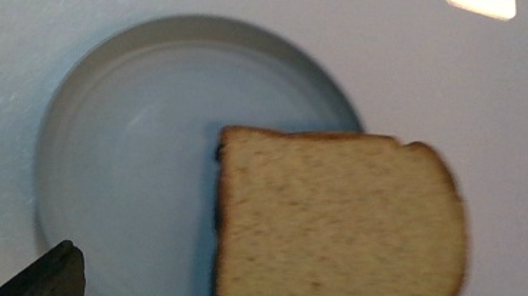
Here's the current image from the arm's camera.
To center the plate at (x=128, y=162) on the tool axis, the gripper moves 8.5 cm to the left and 10.1 cm down.
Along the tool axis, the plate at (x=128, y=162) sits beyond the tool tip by 20.0 cm.
